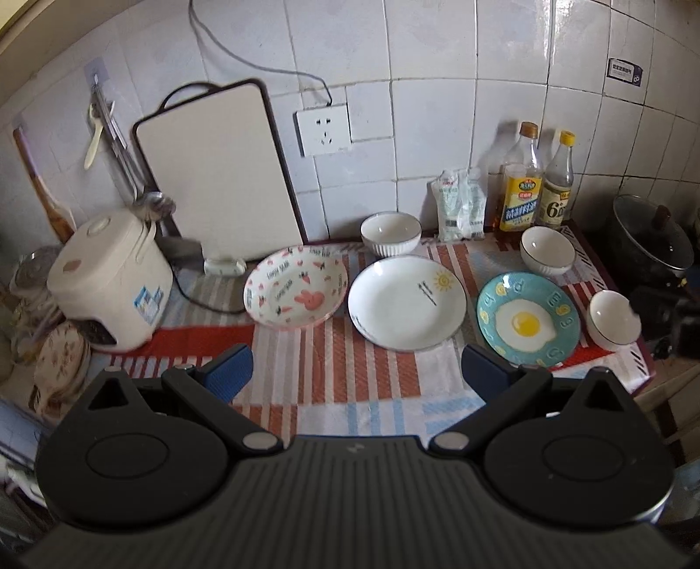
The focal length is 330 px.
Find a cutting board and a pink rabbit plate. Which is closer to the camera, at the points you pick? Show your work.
Cutting board: pixel (212, 149), depth ≈ 52.0 cm
Pink rabbit plate: pixel (295, 287), depth ≈ 62.9 cm
Comparison: 52.0 < 62.9
Answer: cutting board
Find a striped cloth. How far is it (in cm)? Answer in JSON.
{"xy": [322, 380], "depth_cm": 49.6}
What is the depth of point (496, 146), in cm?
56.8
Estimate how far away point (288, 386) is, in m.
0.494
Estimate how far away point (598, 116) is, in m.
0.490
